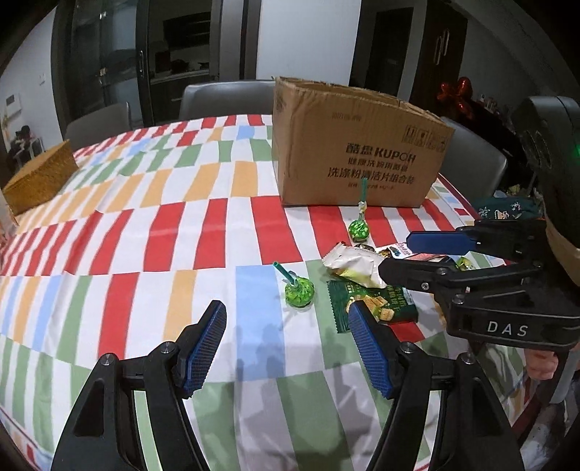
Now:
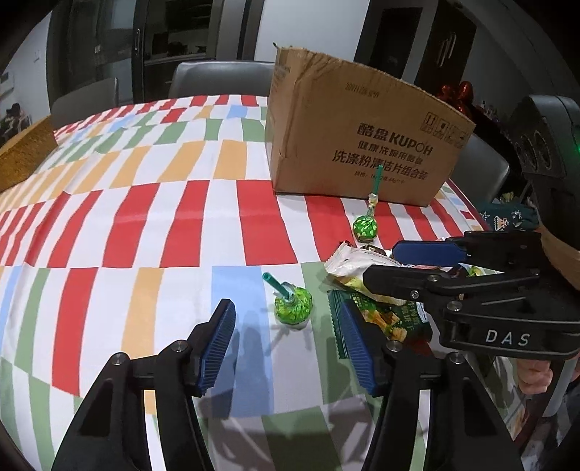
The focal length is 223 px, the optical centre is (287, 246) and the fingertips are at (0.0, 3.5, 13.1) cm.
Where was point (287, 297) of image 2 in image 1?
[292, 282]
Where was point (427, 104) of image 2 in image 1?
[405, 119]
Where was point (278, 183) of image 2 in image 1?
[285, 198]
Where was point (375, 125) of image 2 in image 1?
[360, 144]
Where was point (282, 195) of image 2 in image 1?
[289, 208]
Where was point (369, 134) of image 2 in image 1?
[356, 151]
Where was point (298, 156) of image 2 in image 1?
[298, 177]
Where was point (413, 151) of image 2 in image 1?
[398, 160]
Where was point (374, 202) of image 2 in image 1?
[363, 208]
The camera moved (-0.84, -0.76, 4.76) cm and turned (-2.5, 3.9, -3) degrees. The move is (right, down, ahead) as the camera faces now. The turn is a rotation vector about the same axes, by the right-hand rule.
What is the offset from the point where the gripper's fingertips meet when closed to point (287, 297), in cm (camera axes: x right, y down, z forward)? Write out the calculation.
In image 1: (292, 282)
Lens distortion: small
Without the rotation = (292, 282) rotated by (2.5, -3.9, 3) degrees = (275, 272)
Parallax in y = 272 − 297 = -25 px
Pixels from centre = 272 − 246 = 26 px
Depth = (focal length × move down − pixels from centre × move ahead) ÷ parallax = (223 × (-0.76) − 26 × 4.76) ÷ (-25) = (-169.48 − 123.76) ÷ (-25) = -293.24 ÷ (-25) = 11.7 cm
Right of the camera = (x − centre x) × depth ÷ focal length = (287 − 287) × 11.7 ÷ 223 = 0.0 cm
Down from the camera = (y − centre y) × depth ÷ focal length = (297 − 246) × 11.7 ÷ 223 = 2.7 cm
From the fingertips = (right, down, depth) − fingertips = (0.0, 2.7, 11.7) − (0.0, 3.5, 13.1) = (0.0, -0.8, -1.4) cm
Between the fingers? maybe
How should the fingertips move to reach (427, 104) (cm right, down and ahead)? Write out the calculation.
In image 1: (405, 119)
Lens distortion: too large to triangulate
Estimated depth ≈ 15.2 cm
Right of the camera ≈ 13.8 cm
Down from the camera ≈ -13.9 cm
From the fingertips = (right, down, depth) − fingertips = (13.8, -13.9, 15.2) − (0.0, 3.5, 13.1) = (13.8, -17.4, 2.1) cm
Between the fingers? no
